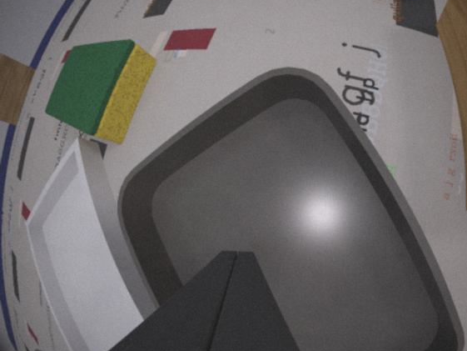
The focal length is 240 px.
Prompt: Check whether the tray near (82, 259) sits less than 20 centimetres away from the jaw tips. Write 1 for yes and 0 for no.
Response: 1

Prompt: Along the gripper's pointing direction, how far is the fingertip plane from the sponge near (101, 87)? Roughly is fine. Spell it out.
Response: four centimetres

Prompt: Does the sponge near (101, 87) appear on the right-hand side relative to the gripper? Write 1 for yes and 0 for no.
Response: 0

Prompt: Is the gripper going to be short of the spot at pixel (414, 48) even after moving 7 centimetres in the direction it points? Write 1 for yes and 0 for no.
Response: 0

